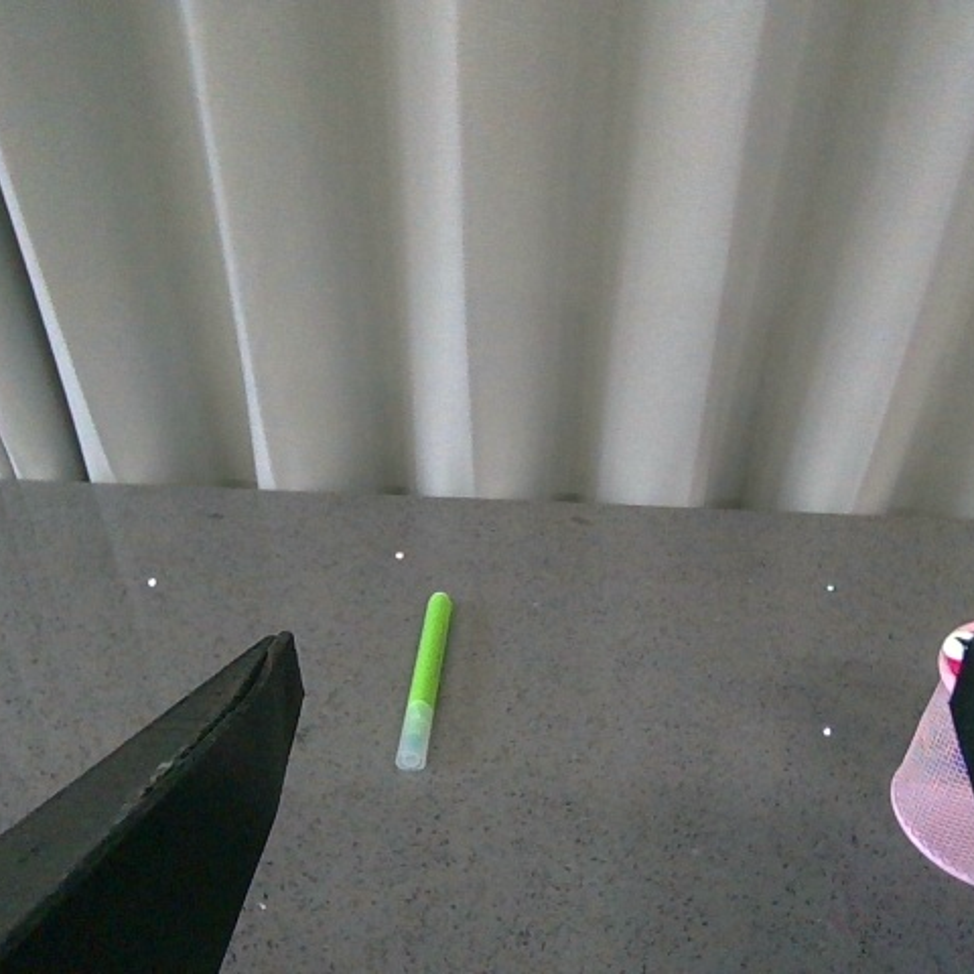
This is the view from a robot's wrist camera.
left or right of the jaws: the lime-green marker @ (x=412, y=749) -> Should be left.
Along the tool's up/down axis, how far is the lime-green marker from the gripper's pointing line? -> Estimate: 10.4 inches down.
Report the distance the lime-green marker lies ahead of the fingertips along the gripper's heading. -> Approx. 9.1 inches.
